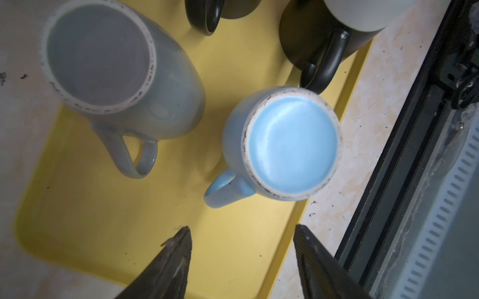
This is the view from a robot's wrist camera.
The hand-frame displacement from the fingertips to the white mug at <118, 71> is 6.1 cm to the left, 8.0 cm up and 2.7 cm forward.
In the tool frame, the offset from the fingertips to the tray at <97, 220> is 15.3 cm to the left, 6.1 cm down and 6.1 cm forward.
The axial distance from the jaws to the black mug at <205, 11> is 8.7 cm.
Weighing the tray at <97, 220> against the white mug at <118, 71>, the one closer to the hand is the white mug.
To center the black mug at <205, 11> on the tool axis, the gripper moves 2.6 cm to the left and 11.3 cm up.
